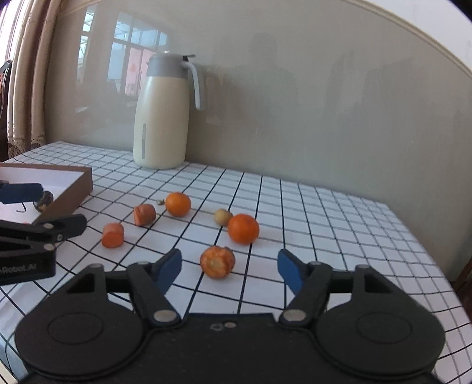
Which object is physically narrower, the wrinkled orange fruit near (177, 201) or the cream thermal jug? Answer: the wrinkled orange fruit
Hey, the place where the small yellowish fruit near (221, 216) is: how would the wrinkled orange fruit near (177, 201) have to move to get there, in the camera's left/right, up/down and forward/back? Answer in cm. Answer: right by 6.6 cm, down by 2.1 cm and forward by 0.0 cm
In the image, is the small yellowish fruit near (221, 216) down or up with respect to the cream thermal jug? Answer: down
